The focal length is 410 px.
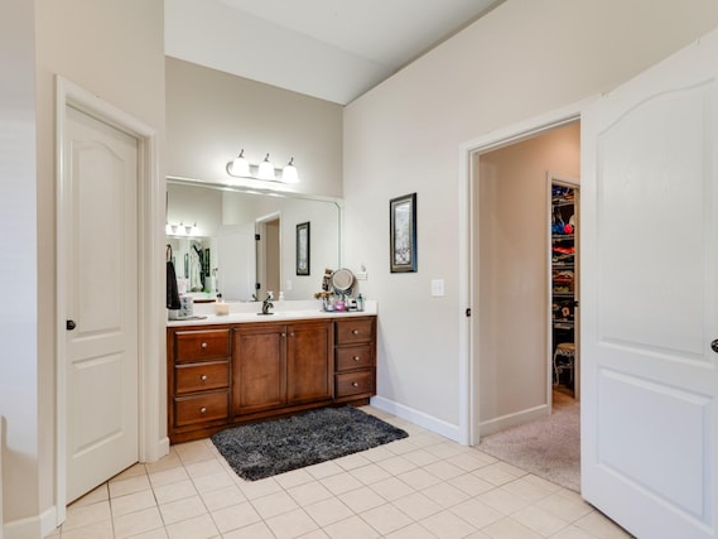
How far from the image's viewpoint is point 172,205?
3225 mm

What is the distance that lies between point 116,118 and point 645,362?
2877 millimetres

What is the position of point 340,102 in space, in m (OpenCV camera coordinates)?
(-0.19, -1.65, 4.08)

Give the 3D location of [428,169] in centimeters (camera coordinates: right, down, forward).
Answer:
(53, -76, 317)

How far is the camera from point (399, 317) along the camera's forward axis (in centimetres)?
347

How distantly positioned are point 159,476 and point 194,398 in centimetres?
58

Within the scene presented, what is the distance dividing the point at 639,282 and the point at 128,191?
2736mm

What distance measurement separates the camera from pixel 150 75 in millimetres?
2486

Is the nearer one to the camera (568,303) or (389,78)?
(389,78)

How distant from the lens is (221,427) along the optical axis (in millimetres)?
3004

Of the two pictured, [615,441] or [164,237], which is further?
[164,237]

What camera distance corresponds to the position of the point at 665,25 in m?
1.88

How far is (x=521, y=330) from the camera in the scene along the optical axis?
3351 millimetres

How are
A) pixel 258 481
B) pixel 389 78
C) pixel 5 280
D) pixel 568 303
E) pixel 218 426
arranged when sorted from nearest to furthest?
pixel 5 280 → pixel 258 481 → pixel 218 426 → pixel 389 78 → pixel 568 303

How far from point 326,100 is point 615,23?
2.55m

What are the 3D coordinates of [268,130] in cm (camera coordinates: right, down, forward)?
(-83, -126, 371)

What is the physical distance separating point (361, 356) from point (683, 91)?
9.17ft

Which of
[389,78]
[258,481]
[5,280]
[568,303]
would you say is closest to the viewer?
[5,280]

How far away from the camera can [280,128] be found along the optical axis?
3781mm

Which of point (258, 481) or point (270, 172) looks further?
point (270, 172)

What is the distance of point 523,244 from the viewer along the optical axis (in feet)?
11.0

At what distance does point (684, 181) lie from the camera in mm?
1659

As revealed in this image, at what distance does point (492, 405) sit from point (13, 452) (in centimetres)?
287
